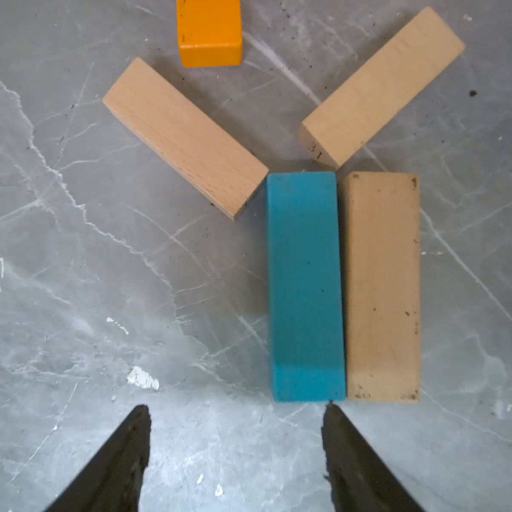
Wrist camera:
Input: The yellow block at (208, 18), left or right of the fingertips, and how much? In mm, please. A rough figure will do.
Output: left by 11 mm
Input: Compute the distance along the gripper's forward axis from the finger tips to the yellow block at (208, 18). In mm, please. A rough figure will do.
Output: approximately 98 mm
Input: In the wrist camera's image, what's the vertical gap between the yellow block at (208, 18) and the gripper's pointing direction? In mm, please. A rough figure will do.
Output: up by 120 mm
